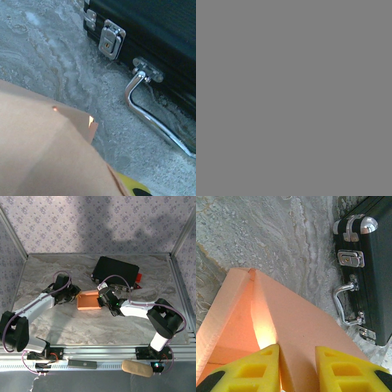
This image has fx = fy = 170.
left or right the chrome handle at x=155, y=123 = Right
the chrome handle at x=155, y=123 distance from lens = 167 mm
